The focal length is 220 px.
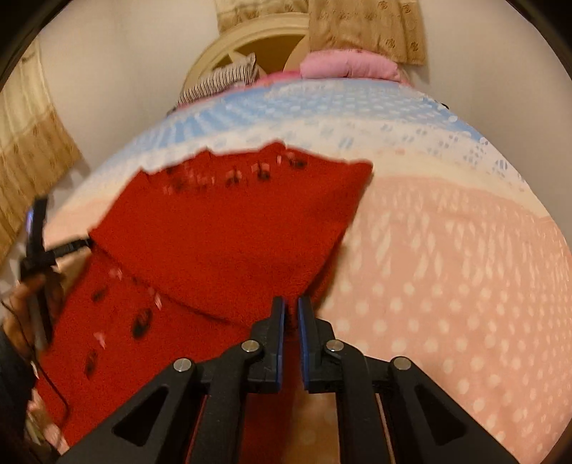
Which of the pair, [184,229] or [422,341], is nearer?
[422,341]

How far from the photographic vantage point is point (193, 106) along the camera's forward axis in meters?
1.03

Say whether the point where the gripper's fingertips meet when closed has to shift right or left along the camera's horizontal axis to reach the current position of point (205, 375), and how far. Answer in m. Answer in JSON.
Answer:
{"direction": "left", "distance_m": 0.032}

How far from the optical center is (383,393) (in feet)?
0.21

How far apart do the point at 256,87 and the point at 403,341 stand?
124.5 cm

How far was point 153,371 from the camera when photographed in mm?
120

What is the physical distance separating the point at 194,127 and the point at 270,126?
34.4 centimetres

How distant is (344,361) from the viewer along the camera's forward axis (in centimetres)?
7.0

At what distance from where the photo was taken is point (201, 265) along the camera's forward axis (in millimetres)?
176

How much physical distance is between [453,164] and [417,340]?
27.1 cm

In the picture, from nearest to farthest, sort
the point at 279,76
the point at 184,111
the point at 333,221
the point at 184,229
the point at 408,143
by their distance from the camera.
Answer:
the point at 333,221 < the point at 184,229 < the point at 408,143 < the point at 184,111 < the point at 279,76

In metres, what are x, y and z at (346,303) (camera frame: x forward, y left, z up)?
(0.143, -0.040, -0.039)

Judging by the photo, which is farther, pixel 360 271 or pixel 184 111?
pixel 184 111

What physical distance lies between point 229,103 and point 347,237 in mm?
858

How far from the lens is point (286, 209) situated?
0.679 feet

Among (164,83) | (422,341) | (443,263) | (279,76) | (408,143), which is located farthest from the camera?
(164,83)

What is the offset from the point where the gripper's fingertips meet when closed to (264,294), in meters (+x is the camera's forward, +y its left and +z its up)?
(0.018, 0.017, 0.003)

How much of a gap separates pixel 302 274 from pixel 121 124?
2.38 m

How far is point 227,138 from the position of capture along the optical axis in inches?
16.32

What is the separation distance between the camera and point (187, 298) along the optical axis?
0.517 ft

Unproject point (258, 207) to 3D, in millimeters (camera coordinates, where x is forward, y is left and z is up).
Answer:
(218, 29, 39)

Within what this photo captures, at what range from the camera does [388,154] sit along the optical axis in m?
0.27

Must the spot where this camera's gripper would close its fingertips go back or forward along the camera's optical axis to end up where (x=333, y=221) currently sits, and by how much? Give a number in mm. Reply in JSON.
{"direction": "forward", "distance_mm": 63}

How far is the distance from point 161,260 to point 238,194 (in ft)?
0.37

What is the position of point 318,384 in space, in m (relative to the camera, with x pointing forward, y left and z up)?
(0.067, -0.011, -0.049)

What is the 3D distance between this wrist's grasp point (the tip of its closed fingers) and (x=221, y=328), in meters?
0.06

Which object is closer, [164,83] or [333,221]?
[333,221]
